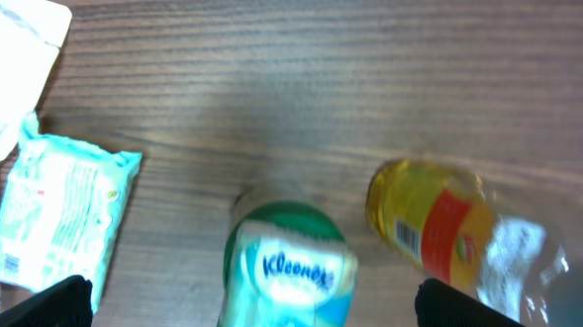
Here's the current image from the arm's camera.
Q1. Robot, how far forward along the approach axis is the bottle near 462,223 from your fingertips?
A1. 47 mm ahead.

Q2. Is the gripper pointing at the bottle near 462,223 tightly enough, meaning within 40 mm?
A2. no

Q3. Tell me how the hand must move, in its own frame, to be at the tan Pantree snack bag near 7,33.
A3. Move 157 mm left, 70 mm up and 140 mm forward.

